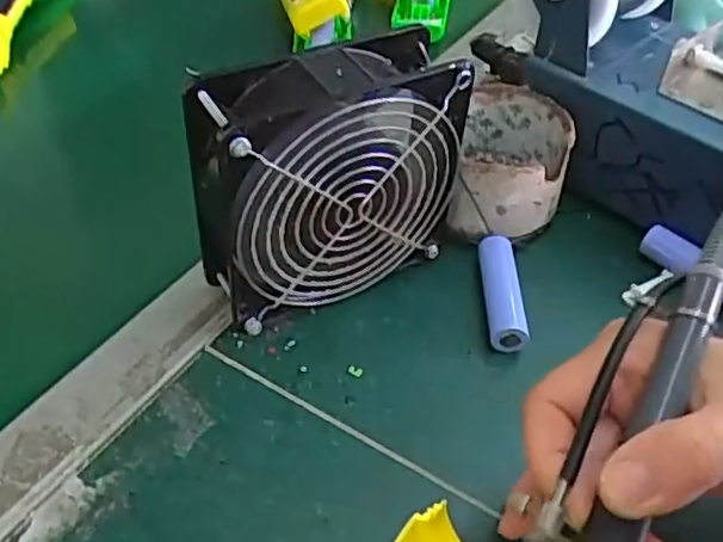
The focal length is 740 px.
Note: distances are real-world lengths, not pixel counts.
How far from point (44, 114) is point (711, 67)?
1.519 ft

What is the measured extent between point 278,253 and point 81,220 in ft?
1.043

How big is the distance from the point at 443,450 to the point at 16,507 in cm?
17.3

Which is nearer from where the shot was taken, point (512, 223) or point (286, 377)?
point (286, 377)

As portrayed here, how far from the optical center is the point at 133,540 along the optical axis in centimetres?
28.3

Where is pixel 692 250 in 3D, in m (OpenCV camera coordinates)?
(0.175, -0.011, 0.394)

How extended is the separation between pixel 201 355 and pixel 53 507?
0.090 meters

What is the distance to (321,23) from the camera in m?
0.516

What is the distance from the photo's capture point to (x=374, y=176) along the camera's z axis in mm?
325

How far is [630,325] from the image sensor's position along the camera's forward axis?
0.253 m

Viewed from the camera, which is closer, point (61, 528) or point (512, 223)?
point (61, 528)

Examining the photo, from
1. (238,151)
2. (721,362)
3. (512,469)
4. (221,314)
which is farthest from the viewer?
(221,314)

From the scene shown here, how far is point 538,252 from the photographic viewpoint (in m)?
0.409

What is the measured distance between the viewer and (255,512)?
29.4 cm

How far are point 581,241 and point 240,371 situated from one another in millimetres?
205

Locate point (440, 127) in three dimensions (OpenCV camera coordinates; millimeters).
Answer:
(35, -63, 327)

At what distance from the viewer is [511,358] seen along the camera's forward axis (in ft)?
1.168

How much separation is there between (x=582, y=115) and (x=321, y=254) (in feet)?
0.562

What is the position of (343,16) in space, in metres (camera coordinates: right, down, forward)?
(-0.013, -0.179, 0.525)

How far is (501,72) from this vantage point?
445mm

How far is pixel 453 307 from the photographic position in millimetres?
379

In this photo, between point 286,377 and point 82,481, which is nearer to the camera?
point 82,481

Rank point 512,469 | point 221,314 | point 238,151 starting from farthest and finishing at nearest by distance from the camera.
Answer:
point 221,314 > point 512,469 > point 238,151
